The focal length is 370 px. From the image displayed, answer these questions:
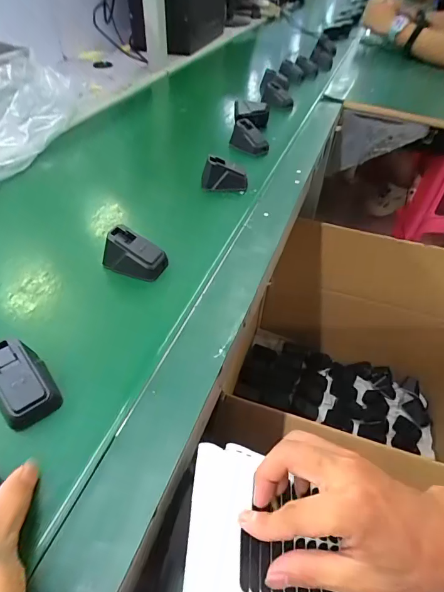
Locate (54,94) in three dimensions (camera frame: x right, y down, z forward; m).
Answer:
(-0.310, -0.374, 0.691)

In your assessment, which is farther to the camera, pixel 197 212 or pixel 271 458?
pixel 197 212

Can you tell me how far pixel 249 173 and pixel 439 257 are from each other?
432mm

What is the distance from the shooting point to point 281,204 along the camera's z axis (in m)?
0.986

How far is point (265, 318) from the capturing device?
92.9cm

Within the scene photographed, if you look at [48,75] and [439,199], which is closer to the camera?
[48,75]

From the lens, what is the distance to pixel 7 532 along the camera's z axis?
21.1 cm

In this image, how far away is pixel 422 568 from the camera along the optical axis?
219 millimetres

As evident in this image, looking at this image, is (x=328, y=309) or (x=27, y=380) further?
(x=328, y=309)

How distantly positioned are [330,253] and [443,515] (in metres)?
0.613

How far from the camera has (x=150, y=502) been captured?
0.838ft

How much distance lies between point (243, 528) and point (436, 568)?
0.386 feet

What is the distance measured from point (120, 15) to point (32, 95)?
2.182 feet

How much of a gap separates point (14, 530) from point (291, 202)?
91.0 centimetres

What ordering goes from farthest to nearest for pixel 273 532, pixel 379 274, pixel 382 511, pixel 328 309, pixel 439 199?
pixel 439 199 → pixel 328 309 → pixel 379 274 → pixel 273 532 → pixel 382 511

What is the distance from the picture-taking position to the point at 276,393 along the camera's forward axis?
0.922 metres

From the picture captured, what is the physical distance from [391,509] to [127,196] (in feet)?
3.525

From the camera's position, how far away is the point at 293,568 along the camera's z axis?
0.793ft

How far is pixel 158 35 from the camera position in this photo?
3.292 feet

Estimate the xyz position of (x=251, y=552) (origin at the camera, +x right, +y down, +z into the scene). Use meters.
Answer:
(0.020, 0.175, 0.254)

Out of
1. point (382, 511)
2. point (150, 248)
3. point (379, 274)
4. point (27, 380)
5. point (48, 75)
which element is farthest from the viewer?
point (379, 274)

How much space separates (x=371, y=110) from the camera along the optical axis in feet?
2.821

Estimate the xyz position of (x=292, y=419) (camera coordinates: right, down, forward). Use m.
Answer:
(0.125, 0.219, 0.660)
